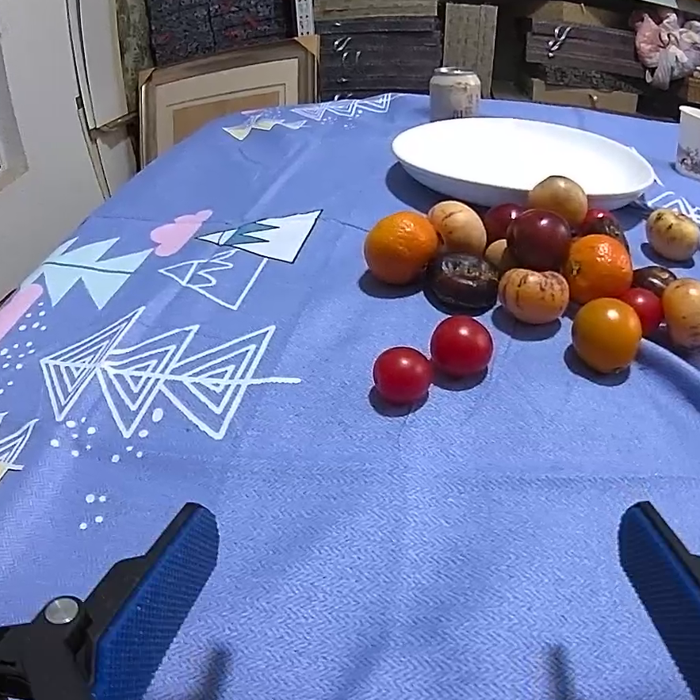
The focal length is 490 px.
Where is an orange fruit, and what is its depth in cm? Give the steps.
Pixel: (399, 245)
Edge pixels: (378, 278), (421, 214)
Span in the image = sqrt((421 - 378)**2 + (278 - 214)**2) = 77 px
Actual span ~ 4.9 cm
Depth = focal length * actual span / span in the image = 490 * 4.9 / 77 = 31.2 cm
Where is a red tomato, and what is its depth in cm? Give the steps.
Pixel: (461, 346)
Edge pixels: (430, 346), (492, 346)
Span in the image = 492 - 430 = 62 px
Actual span ~ 3.1 cm
Depth = focal length * actual span / span in the image = 490 * 3.1 / 62 = 24.5 cm
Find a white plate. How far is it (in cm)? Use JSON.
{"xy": [465, 159], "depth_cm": 47.7}
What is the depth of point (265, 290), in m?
0.312
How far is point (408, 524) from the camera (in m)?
0.184
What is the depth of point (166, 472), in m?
0.200
